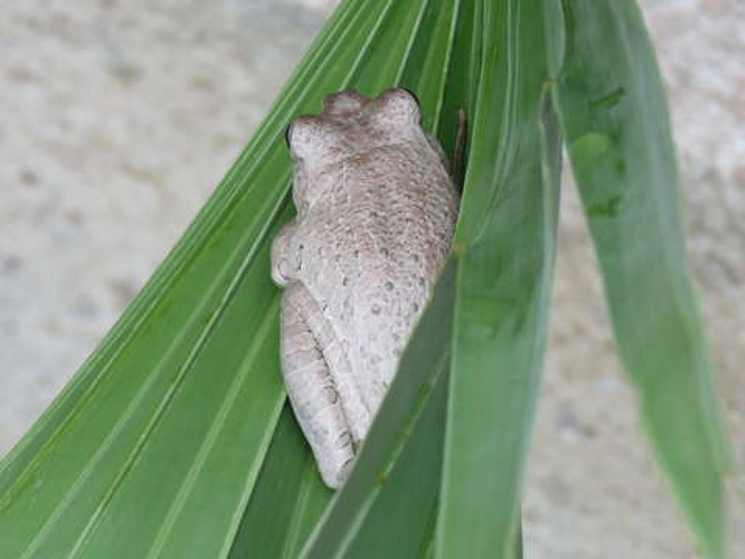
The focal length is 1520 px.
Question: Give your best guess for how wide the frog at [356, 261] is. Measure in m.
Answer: 0.025 m

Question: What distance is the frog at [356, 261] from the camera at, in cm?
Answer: 22.1 cm

